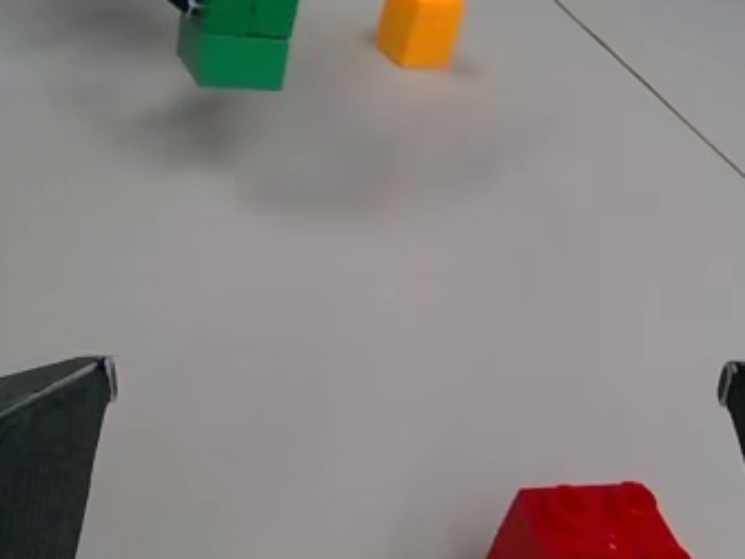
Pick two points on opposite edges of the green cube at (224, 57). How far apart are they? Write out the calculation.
True span ≈ 4.0 cm
Endpoints: (180, 46), (283, 72)
Span in pixels = sqrt((283 - 180)^2 + (72 - 46)^2) = 106 px
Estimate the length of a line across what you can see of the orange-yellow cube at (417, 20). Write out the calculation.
True span ≈ 3.9 cm
Endpoints: (384, 13), (458, 29)
Span in pixels = sqrt((458 - 384)^2 + (29 - 13)^2) = 76 px
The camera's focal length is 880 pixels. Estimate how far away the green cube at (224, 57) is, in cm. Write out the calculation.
Depth = focal length * true span / span in pixels = 880 * 4.0 / 106 = 33.2 cm
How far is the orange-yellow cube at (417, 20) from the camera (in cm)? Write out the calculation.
Depth = focal length * true span / span in pixels = 880 * 3.9 / 76 = 45.2 cm
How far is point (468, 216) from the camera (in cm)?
34.8
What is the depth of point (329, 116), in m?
0.389
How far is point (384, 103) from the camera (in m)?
0.415
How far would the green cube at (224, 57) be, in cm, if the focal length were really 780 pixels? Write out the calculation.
Depth = focal length * true span / span in pixels = 780 * 4.0 / 106 = 29.4 cm
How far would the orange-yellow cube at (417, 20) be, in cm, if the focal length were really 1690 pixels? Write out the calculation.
Depth = focal length * true span / span in pixels = 1690 * 3.9 / 76 = 86.7 cm
